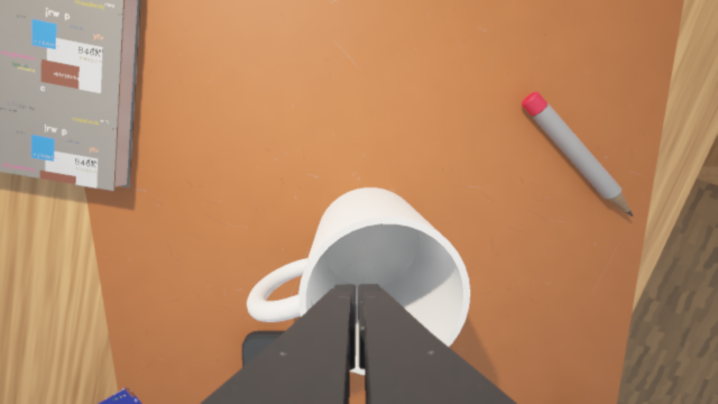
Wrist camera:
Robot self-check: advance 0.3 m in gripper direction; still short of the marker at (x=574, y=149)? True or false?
False.

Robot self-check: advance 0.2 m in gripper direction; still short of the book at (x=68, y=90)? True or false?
False.

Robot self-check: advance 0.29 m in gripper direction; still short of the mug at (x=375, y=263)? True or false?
False.

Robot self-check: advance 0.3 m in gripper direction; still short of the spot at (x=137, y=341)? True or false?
False.

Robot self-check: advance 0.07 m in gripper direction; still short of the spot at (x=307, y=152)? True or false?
True.

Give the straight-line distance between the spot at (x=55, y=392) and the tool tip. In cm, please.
29.7

